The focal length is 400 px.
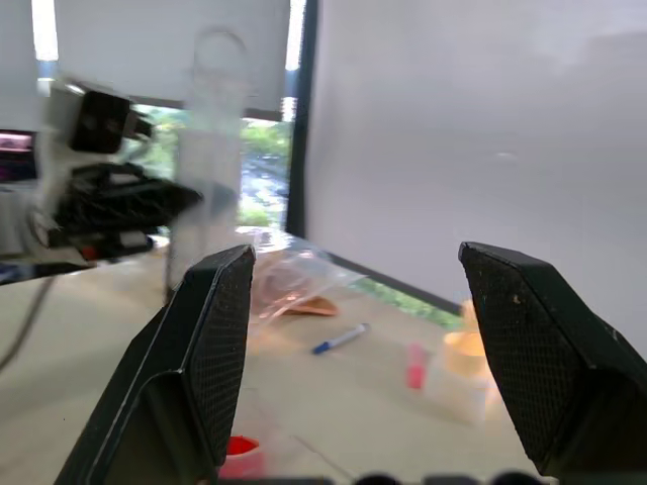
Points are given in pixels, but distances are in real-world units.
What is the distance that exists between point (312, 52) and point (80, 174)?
780 mm

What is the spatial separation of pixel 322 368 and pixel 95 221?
38.5cm

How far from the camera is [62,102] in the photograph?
0.822ft

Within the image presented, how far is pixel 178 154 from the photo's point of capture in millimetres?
244

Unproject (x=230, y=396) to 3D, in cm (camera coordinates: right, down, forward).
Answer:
(-1.7, 3.0, 7.7)

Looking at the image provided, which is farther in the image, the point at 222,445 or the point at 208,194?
the point at 208,194

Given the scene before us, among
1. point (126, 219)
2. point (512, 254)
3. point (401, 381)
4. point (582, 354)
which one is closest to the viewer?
point (582, 354)

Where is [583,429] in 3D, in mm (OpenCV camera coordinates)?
(42, 29, 62)

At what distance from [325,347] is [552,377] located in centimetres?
55.1

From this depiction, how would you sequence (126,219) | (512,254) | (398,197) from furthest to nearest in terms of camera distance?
(398,197) → (126,219) → (512,254)

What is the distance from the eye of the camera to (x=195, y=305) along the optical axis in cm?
7.0

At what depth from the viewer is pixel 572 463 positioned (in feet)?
0.212

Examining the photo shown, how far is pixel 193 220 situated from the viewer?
246 millimetres

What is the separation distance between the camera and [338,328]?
680mm

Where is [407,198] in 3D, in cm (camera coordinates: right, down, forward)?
(18.8, -9.2, 83.8)

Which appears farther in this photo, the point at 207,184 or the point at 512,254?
the point at 207,184

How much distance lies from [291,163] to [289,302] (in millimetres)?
479

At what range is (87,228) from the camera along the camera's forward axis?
25.2 centimetres

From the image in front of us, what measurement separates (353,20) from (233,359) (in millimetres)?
915

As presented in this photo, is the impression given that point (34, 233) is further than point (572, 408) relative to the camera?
Yes

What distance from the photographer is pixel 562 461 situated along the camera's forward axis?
0.216 feet

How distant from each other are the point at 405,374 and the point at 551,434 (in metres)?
0.507

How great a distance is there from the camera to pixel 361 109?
2.854ft
